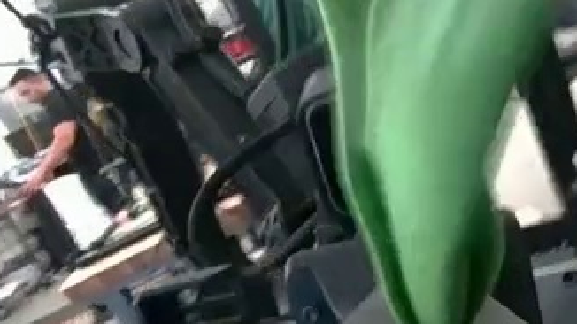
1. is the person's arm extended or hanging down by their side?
The arm is extended out in front of them.
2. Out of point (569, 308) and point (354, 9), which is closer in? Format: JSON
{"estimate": "point (354, 9)"}
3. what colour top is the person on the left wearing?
It's a dark top, black or close to it.
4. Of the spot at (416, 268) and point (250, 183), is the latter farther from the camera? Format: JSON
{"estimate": true}
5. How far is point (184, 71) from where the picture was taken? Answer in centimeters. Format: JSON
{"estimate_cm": 33.4}
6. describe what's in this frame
A blurry, tilted view with a big green object close to the camera, black mechanical-looking parts behind it, and a person at the left with their arms reaching out over a cluttered area.
